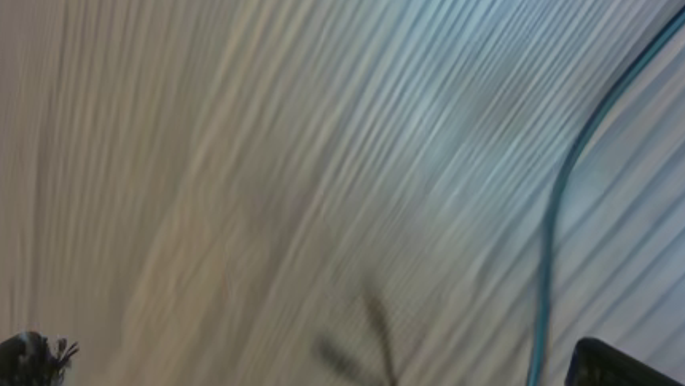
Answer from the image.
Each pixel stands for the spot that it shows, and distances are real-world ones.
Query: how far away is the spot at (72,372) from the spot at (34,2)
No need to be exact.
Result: 30 cm.
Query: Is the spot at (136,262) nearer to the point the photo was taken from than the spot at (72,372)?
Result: Yep.
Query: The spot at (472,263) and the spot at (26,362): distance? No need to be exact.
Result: 20 cm.
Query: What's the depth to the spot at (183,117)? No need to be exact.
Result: 29 cm.
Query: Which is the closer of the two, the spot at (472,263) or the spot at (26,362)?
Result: The spot at (26,362).
